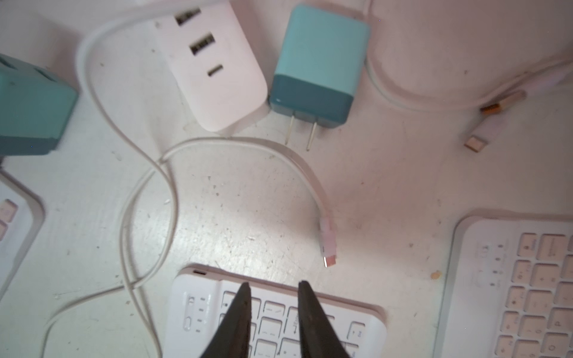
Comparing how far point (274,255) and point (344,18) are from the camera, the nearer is point (344,18).
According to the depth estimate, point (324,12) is 9.7 cm from the camera.
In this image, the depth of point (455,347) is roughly 13.8 cm.
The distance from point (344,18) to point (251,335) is 19.0 cm.
